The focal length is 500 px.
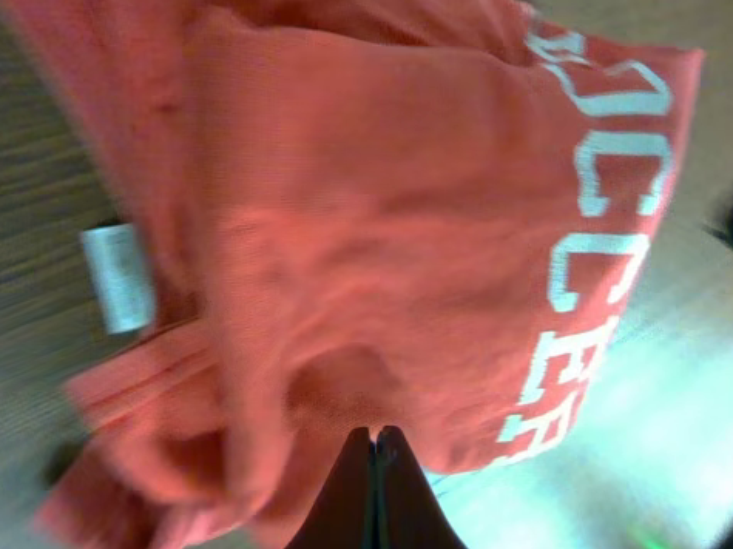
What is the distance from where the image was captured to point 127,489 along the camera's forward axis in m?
0.163

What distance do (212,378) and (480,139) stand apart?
0.106 meters

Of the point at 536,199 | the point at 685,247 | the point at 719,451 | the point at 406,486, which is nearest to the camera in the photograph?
the point at 406,486

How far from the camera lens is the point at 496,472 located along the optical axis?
10.91 inches

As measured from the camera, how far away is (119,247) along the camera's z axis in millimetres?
157

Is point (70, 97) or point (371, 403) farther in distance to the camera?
point (371, 403)

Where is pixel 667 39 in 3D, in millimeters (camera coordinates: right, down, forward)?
(164, -128, 266)

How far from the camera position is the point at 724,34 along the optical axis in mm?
292

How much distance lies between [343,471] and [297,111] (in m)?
0.086

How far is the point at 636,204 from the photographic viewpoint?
7.01 inches

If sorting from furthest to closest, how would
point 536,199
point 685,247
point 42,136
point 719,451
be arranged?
point 719,451, point 685,247, point 536,199, point 42,136

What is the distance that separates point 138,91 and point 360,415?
11.9 cm

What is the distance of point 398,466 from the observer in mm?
75

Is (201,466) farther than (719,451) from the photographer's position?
No

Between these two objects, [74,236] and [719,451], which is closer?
[74,236]

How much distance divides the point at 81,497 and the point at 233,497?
5.5 centimetres

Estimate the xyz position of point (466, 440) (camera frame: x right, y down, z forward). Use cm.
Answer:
(4.0, 6.6, 19.8)

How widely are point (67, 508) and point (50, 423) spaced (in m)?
0.027

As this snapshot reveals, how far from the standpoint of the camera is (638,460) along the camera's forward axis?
0.358m

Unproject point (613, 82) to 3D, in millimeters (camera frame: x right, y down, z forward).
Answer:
(85, -66, 169)

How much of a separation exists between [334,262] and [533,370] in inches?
3.93

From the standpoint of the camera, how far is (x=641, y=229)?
183 mm

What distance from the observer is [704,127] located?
0.995 feet
